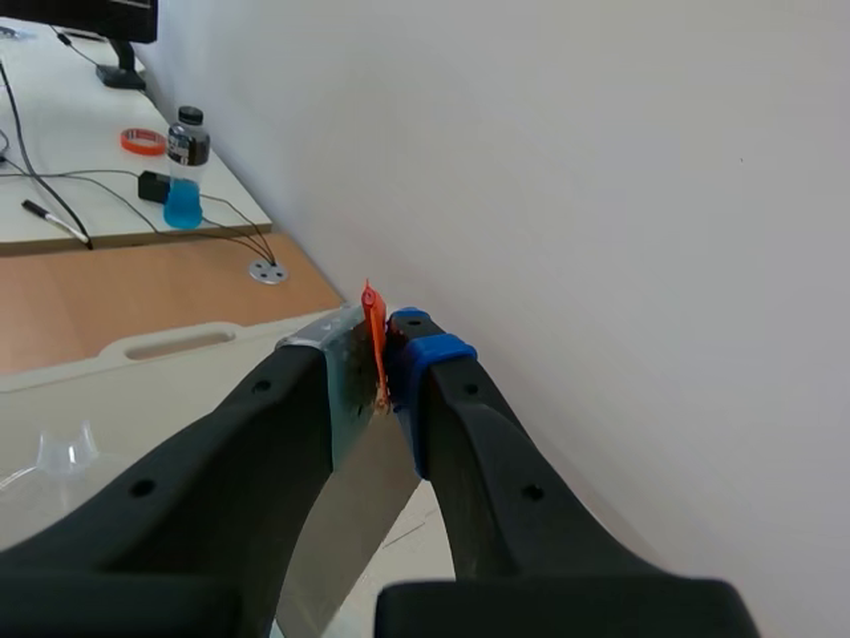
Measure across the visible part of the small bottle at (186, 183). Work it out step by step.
Actual size: about 22.2 cm
Edges: (184, 228), (190, 106)
Apparent size = sqrt((190 - 184)^2 + (228 - 106)^2) = 122 px
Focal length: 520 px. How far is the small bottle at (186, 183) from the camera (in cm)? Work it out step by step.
Depth = focal length * actual size / apparent size = 520 * 22.2 / 122 = 94.6 cm
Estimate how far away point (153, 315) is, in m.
0.799
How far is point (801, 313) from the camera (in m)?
0.473
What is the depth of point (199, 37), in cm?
121.1
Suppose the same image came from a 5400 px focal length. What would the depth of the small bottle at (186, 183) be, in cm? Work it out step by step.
Depth = focal length * actual size / apparent size = 5400 * 22.2 / 122 = 982.6 cm
